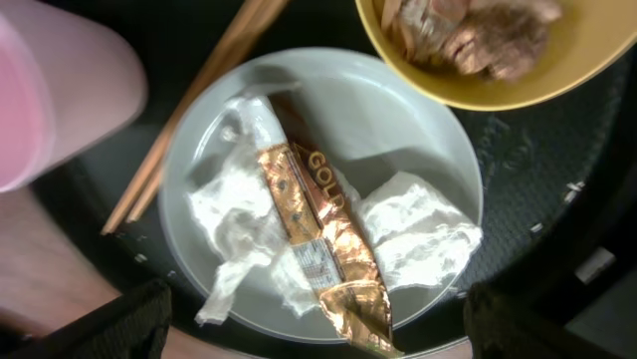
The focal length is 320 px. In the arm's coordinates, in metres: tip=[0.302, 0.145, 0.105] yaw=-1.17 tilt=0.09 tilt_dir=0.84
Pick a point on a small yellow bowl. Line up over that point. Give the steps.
Small yellow bowl: pixel (593, 34)
Going straight down, the gripper lands at: (321, 193)
Offset right in the picture ≈ 0.115 m
Offset up in the picture ≈ 0.077 m
Picture right, in the arm's axes = (cos(yaw), sin(yaw)) = (cos(-1.17), sin(-1.17)) = (0.390, -0.921)
Picture up, in the arm's axes = (-sin(yaw), cos(yaw)) = (0.921, 0.390)
Move = offset right × picture right + offset up × picture up = 0.115 × (0.390, -0.921) + 0.077 × (0.921, 0.390) = (0.116, -0.076) m
New position = tip + move = (0.302, 0.145) + (0.116, -0.076) = (0.418, 0.069) m
Length of the move = √(0.116² + (-0.076)²) = 0.139 m
Lined up before the move (within 0.02 m)? 0.139 ≥ 0.02, so no
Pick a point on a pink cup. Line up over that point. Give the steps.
Pink cup: pixel (72, 73)
Going straight down, the gripper lands at: (321, 193)
Offset right in the picture ≈ -0.105 m
Offset up in the picture ≈ 0.060 m
Picture right, in the arm's axes = (cos(yaw), sin(yaw)) = (cos(-1.17), sin(-1.17)) = (0.390, -0.921)
Picture up, in the arm's axes = (-sin(yaw), cos(yaw)) = (0.921, 0.390)
Move = offset right × picture right + offset up × picture up = -0.105 × (0.390, -0.921) + 0.060 × (0.921, 0.390) = (0.014, 0.120) m
New position = tip + move = (0.302, 0.145) + (0.014, 0.120) = (0.316, 0.265) m
Length of the move = √(0.014² + 0.120²) = 0.121 m
Lined up before the move (within 0.02 m)? 0.121 ≥ 0.02, so no
